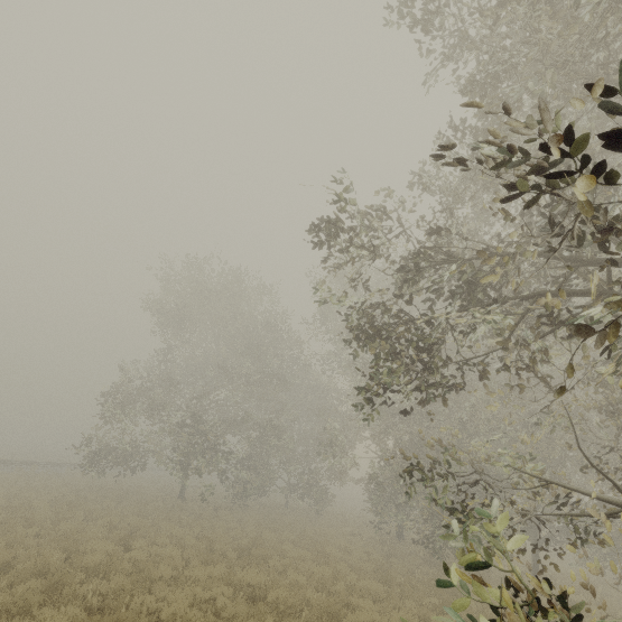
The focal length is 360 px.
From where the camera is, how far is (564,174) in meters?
1.84

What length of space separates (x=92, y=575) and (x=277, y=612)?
4770mm

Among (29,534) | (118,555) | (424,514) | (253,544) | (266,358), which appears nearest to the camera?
(118,555)

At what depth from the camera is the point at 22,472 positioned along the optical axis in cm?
2495

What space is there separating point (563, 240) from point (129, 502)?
23050 mm

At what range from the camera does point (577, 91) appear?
7094 mm

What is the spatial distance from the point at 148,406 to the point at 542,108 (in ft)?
85.4

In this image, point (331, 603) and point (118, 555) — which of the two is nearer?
point (331, 603)

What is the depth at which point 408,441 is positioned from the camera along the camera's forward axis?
58.8ft

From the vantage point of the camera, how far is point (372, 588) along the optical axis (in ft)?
33.9

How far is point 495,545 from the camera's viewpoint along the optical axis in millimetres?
2401

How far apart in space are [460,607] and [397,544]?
19.4 m

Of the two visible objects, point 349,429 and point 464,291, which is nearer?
point 464,291

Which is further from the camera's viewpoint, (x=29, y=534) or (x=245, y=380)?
(x=245, y=380)

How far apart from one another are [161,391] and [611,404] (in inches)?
903

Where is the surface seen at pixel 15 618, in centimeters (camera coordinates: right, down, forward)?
(-566, 589, 653)

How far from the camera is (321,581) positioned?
10542 mm

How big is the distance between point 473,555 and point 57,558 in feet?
39.4

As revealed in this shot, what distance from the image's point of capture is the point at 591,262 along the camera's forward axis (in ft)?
17.8

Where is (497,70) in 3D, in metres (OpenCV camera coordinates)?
(3.41, -4.38, 6.83)

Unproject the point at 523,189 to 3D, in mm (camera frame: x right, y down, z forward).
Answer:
(1457, -817, 2509)

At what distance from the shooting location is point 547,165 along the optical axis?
2.38 meters

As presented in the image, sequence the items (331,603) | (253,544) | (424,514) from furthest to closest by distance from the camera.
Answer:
(424,514)
(253,544)
(331,603)
